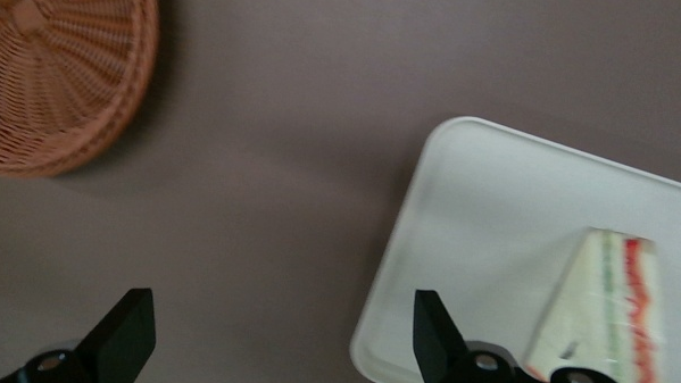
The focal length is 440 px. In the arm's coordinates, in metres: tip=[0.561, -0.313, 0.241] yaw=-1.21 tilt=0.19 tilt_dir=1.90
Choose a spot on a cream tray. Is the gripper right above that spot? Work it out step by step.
Cream tray: at (488, 217)
Going straight down, the gripper lands at: (356, 170)
Error right in the image: about 0.115 m
Error up in the image: about -0.039 m
Image right, in the arm's axes = (cos(yaw), sin(yaw)) = (cos(-1.21), sin(-1.21)) = (0.353, -0.936)
Image up, in the arm's axes = (-sin(yaw), cos(yaw)) = (0.936, 0.353)
Move = error right * image right + error up * image up = 0.115 * (0.353, -0.936) + (-0.039) * (0.936, 0.353) = (0.004, -0.121) m
Goal = tip + move = (0.561, -0.313) + (0.004, -0.121) = (0.565, -0.434) m
Length of the move = sqrt(0.004^2 + (-0.121)^2) = 0.121 m
Lined up (within 0.02 m)? 0.121 >= 0.02, so no
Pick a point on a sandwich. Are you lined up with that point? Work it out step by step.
Sandwich: at (604, 319)
Going straight down, the gripper lands at: (356, 170)
Error right in the image: about 0.214 m
Error up in the image: about -0.126 m
Image right, in the arm's axes = (cos(yaw), sin(yaw)) = (cos(-1.21), sin(-1.21)) = (0.353, -0.936)
Image up, in the arm's axes = (-sin(yaw), cos(yaw)) = (0.936, 0.353)
Move = error right * image right + error up * image up = 0.214 * (0.353, -0.936) + (-0.126) * (0.936, 0.353) = (-0.042, -0.245) m
Goal = tip + move = (0.561, -0.313) + (-0.042, -0.245) = (0.519, -0.558) m
Length of the move = sqrt((-0.042)^2 + (-0.245)^2) = 0.249 m
Lined up (within 0.02 m)? 0.249 >= 0.02, so no
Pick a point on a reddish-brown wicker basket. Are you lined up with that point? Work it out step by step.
Reddish-brown wicker basket: at (33, 24)
Going straight down, the gripper lands at: (356, 170)
Error right in the image: about -0.300 m
Error up in the image: about 0.136 m
Image right, in the arm's axes = (cos(yaw), sin(yaw)) = (cos(-1.21), sin(-1.21)) = (0.353, -0.936)
Image up, in the arm's axes = (-sin(yaw), cos(yaw)) = (0.936, 0.353)
Move = error right * image right + error up * image up = -0.300 * (0.353, -0.936) + 0.136 * (0.936, 0.353) = (0.021, 0.329) m
Goal = tip + move = (0.561, -0.313) + (0.021, 0.329) = (0.582, 0.016) m
Length of the move = sqrt(0.021^2 + 0.329^2) = 0.330 m
Lined up (within 0.02 m)? 0.330 >= 0.02, so no
